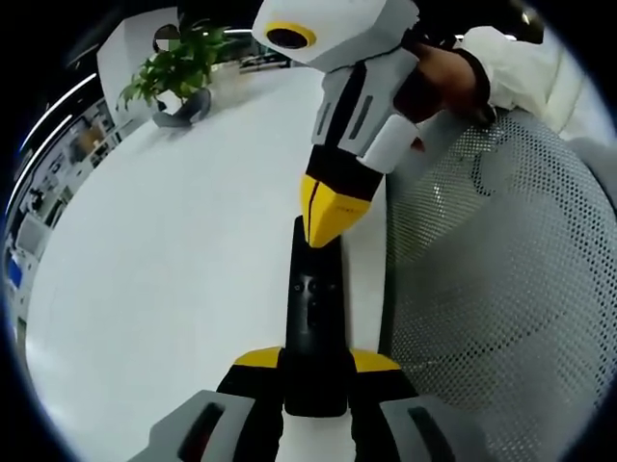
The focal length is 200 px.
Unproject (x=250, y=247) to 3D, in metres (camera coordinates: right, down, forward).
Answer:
(-0.060, 0.001, 0.172)

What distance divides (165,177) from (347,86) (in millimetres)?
311

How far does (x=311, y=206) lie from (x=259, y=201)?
0.095m

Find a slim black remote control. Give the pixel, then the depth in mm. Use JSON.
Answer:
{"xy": [313, 308], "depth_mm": 118}

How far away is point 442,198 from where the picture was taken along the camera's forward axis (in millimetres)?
156

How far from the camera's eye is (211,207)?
202 millimetres

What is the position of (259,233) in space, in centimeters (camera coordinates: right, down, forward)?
(-5.4, -1.2, 18.0)

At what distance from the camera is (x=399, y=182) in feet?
0.681

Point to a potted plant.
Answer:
(178, 67)

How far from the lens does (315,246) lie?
0.142 meters

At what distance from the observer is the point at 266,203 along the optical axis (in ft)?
0.661

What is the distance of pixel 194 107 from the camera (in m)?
0.389

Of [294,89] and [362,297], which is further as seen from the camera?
[294,89]

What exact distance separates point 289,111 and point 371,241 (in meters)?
0.355

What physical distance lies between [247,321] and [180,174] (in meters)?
0.257

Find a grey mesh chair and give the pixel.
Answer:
(501,289)

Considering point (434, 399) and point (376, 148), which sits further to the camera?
point (376, 148)

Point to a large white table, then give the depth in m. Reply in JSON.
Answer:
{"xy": [174, 269], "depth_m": 0.159}

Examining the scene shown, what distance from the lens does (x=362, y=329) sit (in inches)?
5.19

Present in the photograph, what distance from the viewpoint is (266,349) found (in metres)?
0.101

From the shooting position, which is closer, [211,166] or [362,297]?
[362,297]
